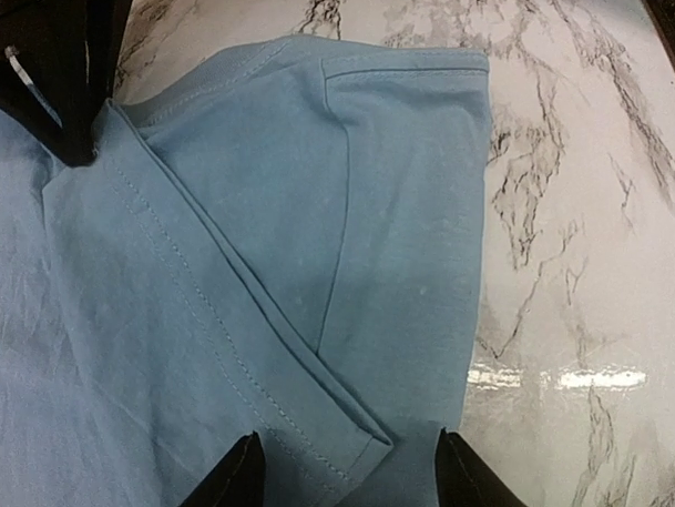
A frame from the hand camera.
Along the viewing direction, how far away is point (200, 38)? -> about 16.4 cm
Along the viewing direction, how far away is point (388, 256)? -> about 11.6 cm
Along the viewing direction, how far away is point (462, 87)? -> about 12.3 cm
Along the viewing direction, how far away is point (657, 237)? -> about 11.8 cm
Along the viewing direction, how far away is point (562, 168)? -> about 13.0 cm
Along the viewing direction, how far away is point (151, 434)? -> about 10.2 cm
